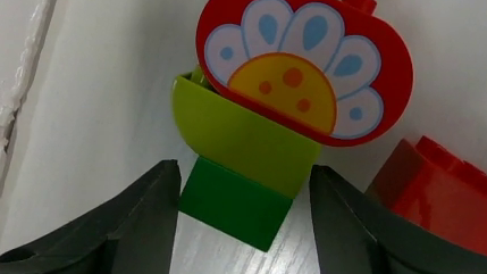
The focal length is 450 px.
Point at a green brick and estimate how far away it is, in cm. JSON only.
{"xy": [219, 198], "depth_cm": 13.5}
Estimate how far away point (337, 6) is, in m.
0.116
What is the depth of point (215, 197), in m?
0.136
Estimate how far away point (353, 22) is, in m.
0.116
